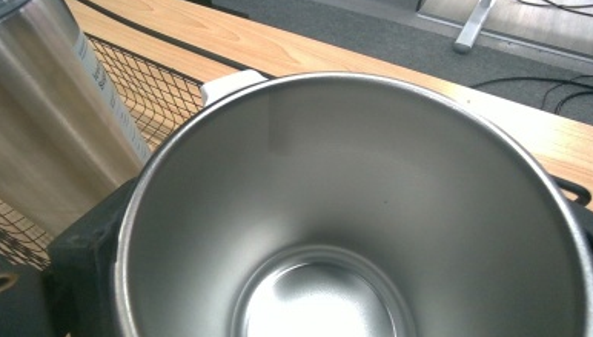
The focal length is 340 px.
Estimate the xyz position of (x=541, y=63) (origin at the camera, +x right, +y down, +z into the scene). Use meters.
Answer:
(1.013, -0.433, 1.361)

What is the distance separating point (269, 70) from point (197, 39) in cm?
10.7

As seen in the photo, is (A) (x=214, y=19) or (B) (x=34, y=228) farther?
(A) (x=214, y=19)

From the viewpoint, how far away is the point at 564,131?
302 mm

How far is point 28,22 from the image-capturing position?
13.4 centimetres

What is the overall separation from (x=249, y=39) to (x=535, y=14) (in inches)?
69.56

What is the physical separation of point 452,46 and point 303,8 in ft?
2.40

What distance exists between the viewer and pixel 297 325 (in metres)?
0.11

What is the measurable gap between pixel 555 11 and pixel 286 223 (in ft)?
6.82

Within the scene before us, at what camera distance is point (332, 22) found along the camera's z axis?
1.57 m

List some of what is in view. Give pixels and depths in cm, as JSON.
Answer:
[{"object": "tumbler", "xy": [34, 125], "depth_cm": 15.6}]

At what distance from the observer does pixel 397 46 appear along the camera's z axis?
1.45 meters

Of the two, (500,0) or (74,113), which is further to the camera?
(500,0)

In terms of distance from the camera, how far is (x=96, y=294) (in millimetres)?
61

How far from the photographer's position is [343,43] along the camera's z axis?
58.01 inches

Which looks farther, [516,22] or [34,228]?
[516,22]

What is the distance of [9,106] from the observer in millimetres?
144

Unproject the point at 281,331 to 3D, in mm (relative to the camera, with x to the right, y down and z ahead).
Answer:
(-5, 51, 105)
